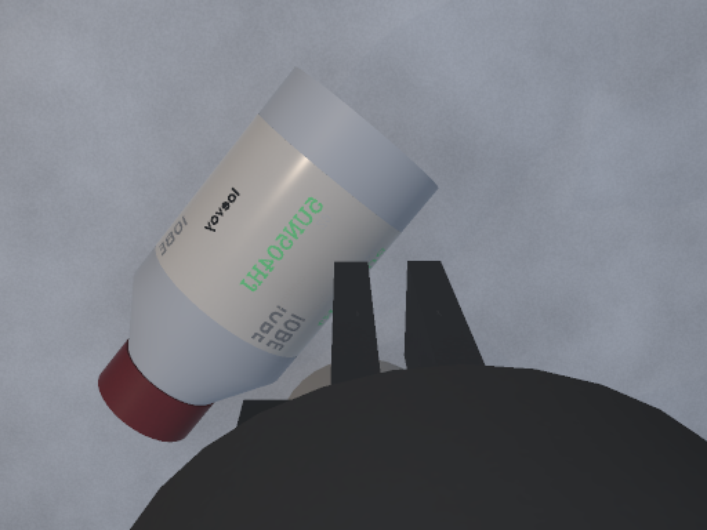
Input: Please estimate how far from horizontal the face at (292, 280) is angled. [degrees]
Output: 21°.
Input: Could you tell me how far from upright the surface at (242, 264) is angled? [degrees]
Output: 84°.
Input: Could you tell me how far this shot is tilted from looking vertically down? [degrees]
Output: 10°.
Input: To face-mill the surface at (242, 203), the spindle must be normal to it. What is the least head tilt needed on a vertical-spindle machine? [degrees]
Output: 29°.
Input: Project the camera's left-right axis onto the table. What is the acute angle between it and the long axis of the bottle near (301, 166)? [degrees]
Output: 51°.
